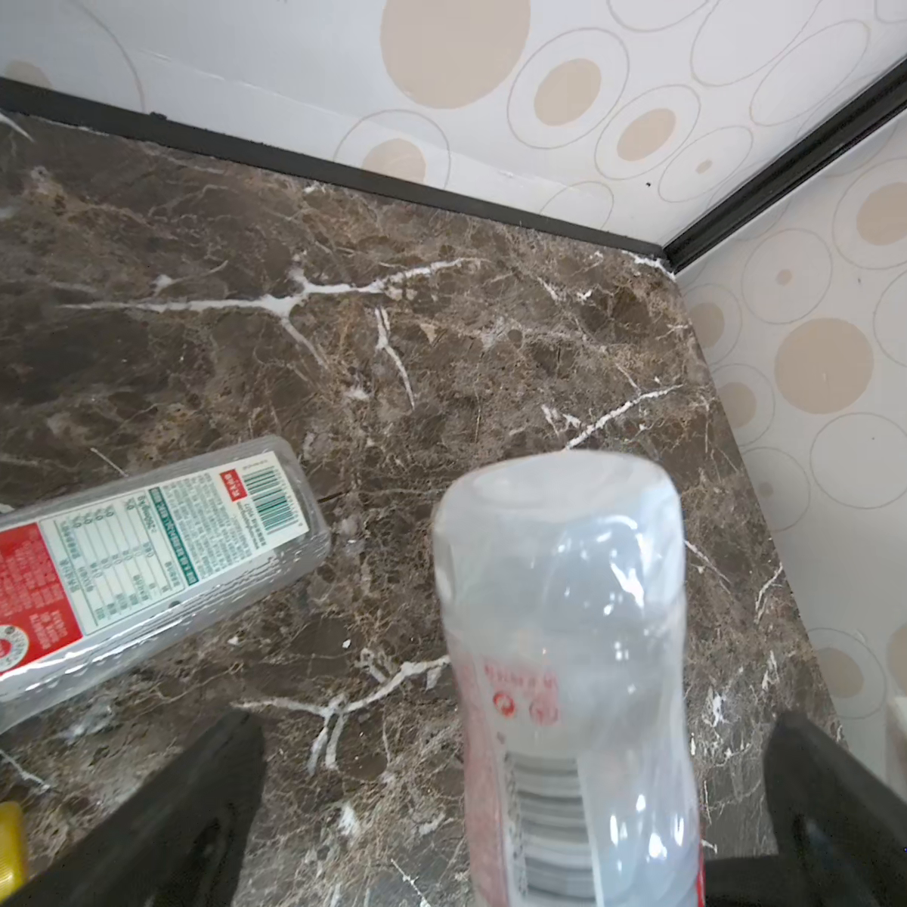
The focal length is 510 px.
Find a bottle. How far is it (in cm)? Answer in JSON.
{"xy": [1, 615], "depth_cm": 15.7}
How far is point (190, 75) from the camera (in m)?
0.312
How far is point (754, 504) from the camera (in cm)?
59.1
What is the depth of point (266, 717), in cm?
24.1
